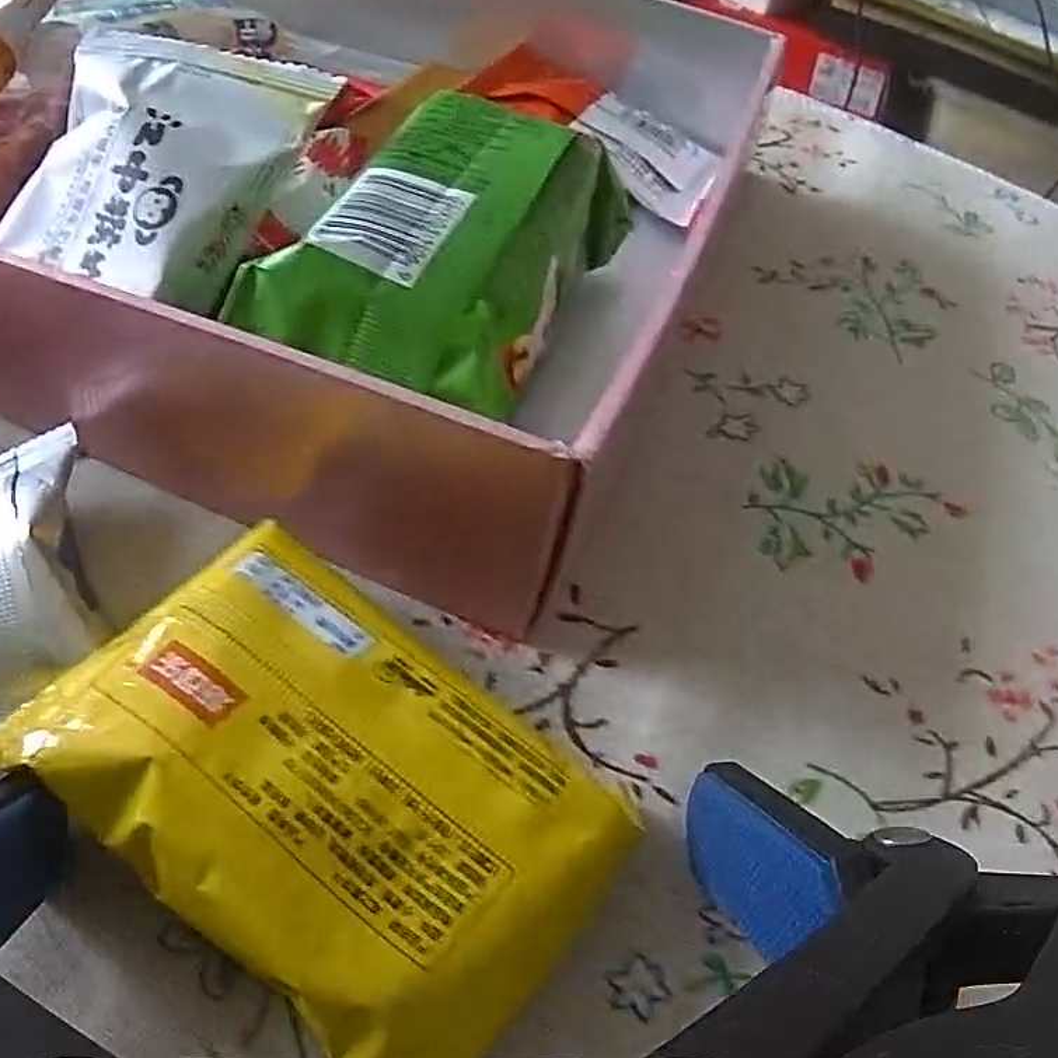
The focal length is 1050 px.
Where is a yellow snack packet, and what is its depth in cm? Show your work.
Pixel: (314, 789)
Edges: (114, 640), (541, 979)
Size in pixels = sqrt((541 - 114)^2 + (979 - 640)^2) = 545 px
Real size: about 6.7 cm
Distance from the camera = focal length * real size / size in pixels = 1050 * 6.7 / 545 = 12.9 cm
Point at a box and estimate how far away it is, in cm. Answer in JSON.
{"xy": [432, 499], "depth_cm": 16.0}
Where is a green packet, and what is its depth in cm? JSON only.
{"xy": [432, 278], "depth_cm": 17.0}
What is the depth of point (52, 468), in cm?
16.8
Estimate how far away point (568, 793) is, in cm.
12.4
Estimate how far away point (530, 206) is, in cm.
18.7
